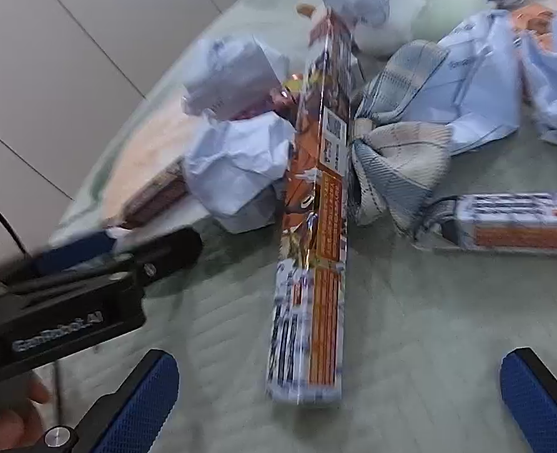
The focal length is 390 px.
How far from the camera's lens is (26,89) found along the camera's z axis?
0.750 metres

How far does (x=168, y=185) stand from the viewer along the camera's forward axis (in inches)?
8.29

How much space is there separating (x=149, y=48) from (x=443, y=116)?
1.075m

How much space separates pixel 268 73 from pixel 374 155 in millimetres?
113

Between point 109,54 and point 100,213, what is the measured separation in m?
0.841

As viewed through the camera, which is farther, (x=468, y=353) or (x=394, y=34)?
(x=394, y=34)

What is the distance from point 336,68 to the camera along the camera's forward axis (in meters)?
0.148

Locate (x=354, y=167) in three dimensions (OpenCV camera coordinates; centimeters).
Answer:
(2.8, -2.2, 14.0)

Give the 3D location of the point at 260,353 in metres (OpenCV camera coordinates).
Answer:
(-0.008, 0.048, 0.142)

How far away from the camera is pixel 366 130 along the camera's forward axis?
0.461 ft

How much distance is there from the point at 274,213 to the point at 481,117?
0.091 m

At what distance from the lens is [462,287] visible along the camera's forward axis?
0.116 meters

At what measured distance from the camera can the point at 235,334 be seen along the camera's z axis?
15.2 cm

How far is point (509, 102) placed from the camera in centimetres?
12.1

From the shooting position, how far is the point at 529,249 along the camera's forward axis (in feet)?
0.320

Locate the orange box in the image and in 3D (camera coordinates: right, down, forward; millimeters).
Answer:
[314,231], at (11, 2, 119)

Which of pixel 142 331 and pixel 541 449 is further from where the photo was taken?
pixel 142 331

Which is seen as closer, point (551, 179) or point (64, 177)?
point (551, 179)
